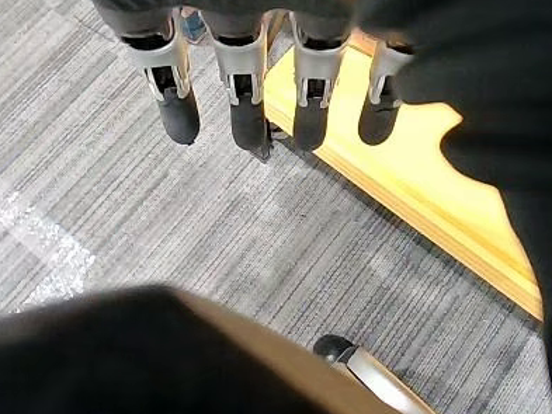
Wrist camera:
Prompt: The point at (195, 284) is how far from the camera?
Response: 60.6 centimetres.

Prompt: Find the distance between the point at (304, 112) and the camera.
Response: 16.8 centimetres.

Prompt: I need to know which is nearer the camera, the point at (472, 18) or the point at (457, 354).
Response: The point at (472, 18).

Prompt: Of the point at (148, 112) and the point at (283, 258), which one is farther from the camera?
Response: The point at (148, 112).

Prompt: what is distance between the point at (283, 258) and the point at (457, 354)
Response: 26.0 centimetres.

Prompt: Tell me how far into the scene the point at (31, 275) sits, measured from the camera.
Response: 62.7 centimetres.

